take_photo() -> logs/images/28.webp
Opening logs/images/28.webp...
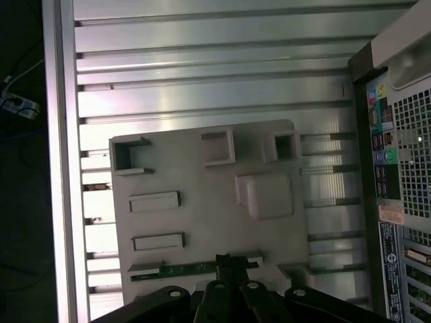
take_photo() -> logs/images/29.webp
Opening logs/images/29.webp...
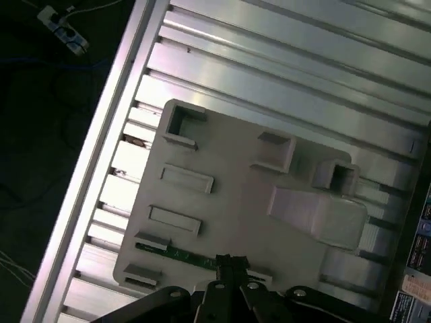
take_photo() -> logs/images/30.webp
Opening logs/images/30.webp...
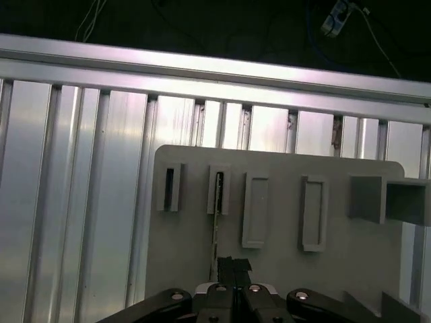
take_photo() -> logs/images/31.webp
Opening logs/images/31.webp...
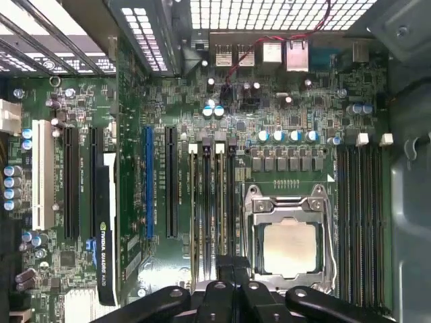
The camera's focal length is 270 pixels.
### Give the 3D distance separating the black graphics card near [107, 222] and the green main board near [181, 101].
About 11.7 cm

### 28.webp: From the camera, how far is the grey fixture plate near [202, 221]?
About 30.6 cm

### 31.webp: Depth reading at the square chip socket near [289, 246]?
About 21.6 cm

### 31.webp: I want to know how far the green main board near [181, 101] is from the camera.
About 22.3 cm

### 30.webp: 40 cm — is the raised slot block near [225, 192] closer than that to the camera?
Yes

